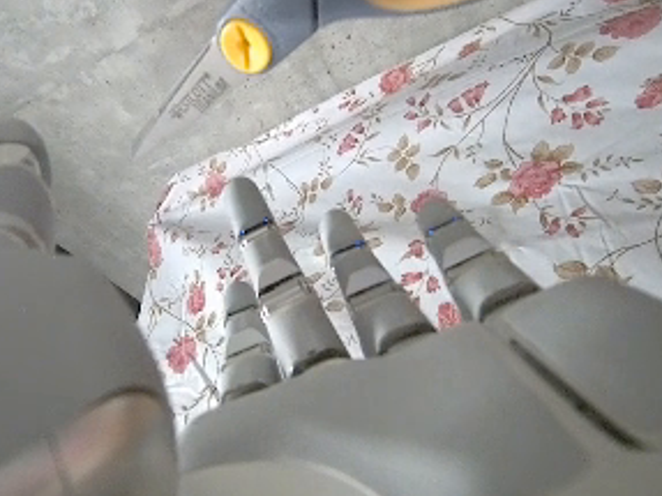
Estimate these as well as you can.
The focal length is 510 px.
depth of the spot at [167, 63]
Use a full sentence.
The z-distance from the camera to the spot at [167, 63] is 98.5 cm.
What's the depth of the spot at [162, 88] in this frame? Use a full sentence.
The distance between the camera and the spot at [162, 88] comes out to 102.9 cm.
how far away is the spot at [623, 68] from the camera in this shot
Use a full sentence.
The spot at [623, 68] is at a depth of 67.3 cm.
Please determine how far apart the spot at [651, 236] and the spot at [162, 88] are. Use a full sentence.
The distance from the spot at [651, 236] to the spot at [162, 88] is 86.3 cm.
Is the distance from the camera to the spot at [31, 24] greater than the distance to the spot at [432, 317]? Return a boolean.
true
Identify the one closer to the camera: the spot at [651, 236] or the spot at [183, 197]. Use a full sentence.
In the comparison between the spot at [651, 236] and the spot at [183, 197], the closer to the camera is the spot at [651, 236].
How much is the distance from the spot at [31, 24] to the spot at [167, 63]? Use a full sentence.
The real-world distance between the spot at [31, 24] and the spot at [167, 63] is approximately 27.0 cm.
